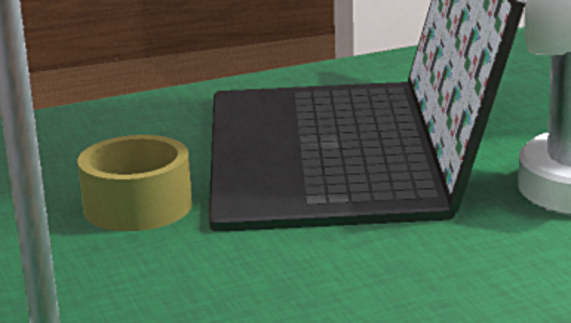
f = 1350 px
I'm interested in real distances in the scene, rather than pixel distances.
line length the spot at (423, 135) to the spot at (451, 6): 0.12 meters
viewer distance to the laptop at (374, 125): 1.29 meters
distance from camera to the spot at (361, 138): 1.26 meters
line length the laptop at (374, 125) to the spot at (289, 310): 0.33 meters
the spot at (461, 88) / the spot at (450, 104) distance: 0.03 meters
spatial distance the spot at (537, 113) to the spot at (361, 138): 0.20 meters
camera range gap the spot at (461, 88) over the spot at (289, 310): 0.16 meters
